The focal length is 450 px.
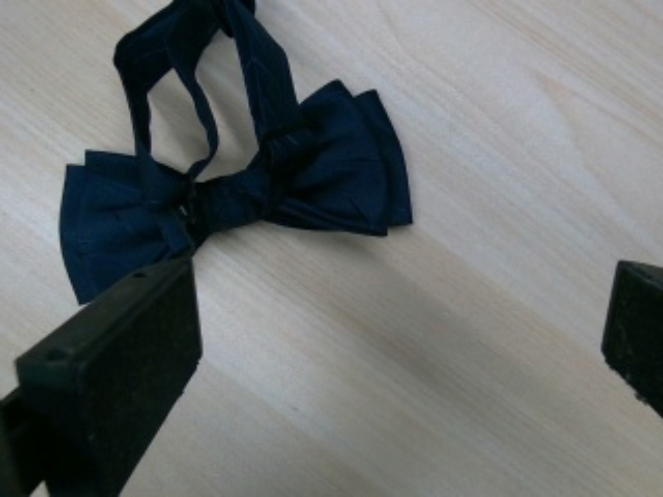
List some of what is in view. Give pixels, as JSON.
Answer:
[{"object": "bow tie", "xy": [235, 191]}]

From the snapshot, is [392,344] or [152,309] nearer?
[152,309]

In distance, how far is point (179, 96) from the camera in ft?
0.534

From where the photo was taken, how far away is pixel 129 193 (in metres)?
0.153

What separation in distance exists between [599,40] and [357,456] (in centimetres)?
16.9

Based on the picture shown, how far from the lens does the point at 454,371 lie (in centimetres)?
15.2

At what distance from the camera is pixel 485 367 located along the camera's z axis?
0.151m

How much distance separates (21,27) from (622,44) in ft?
0.705

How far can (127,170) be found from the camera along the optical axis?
15.4cm

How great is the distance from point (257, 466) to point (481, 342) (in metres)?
0.088

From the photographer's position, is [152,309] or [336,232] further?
[336,232]

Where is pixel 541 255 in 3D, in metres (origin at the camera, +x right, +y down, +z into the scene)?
(0.073, 0.003, 0.151)

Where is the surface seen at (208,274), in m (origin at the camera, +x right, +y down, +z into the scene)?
(-0.042, 0.009, 0.159)

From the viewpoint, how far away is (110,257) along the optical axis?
0.493 ft

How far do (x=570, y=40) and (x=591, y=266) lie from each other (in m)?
0.081

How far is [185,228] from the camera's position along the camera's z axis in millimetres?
140

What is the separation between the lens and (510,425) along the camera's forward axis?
15.0 centimetres
